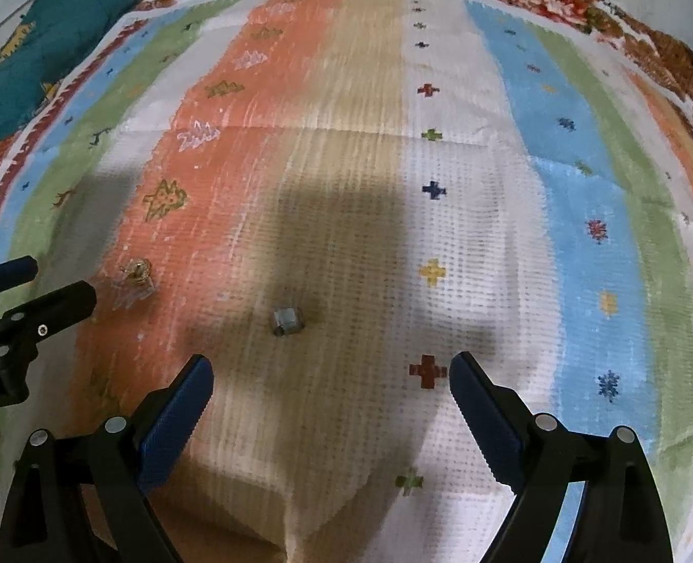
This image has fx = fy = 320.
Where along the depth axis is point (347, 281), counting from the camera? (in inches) 7.1 inches.
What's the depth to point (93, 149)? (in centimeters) 23.5 centimeters.
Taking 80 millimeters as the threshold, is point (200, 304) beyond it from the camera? Yes.
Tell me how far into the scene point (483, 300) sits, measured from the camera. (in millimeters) 172 millimeters.
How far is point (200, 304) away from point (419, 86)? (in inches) 10.1 inches.
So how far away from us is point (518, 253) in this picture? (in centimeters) 18.1 centimeters.
